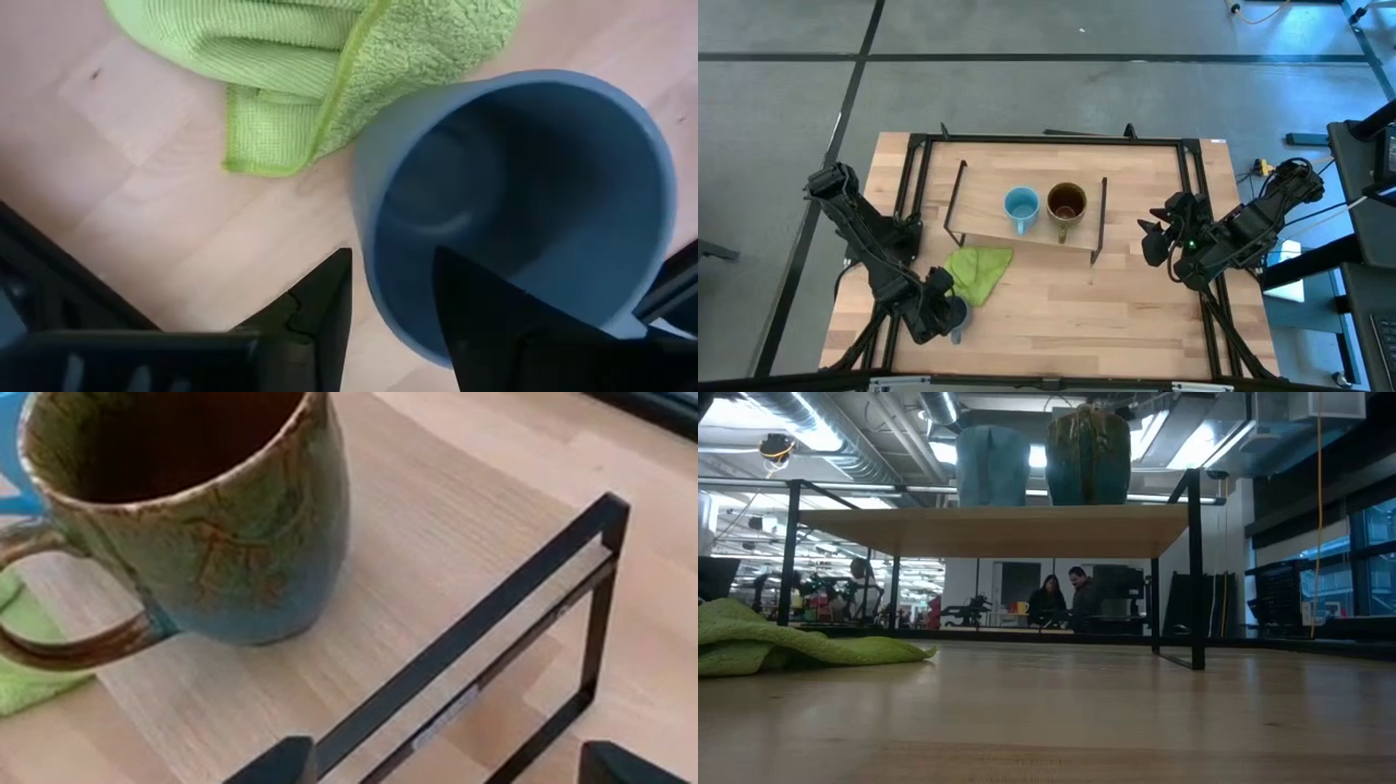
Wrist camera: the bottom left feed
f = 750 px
Does the shelf at (446,527) sit beyond the 570 mm mark from the camera? Answer yes or no.
Answer:
No.
Which is the more faraway one, the spot at (293,502) or the spot at (435,592)?
Answer:
The spot at (435,592).
Which is closer to the camera if you compare the spot at (375,475) and the spot at (187,571)?
Answer:
The spot at (187,571).
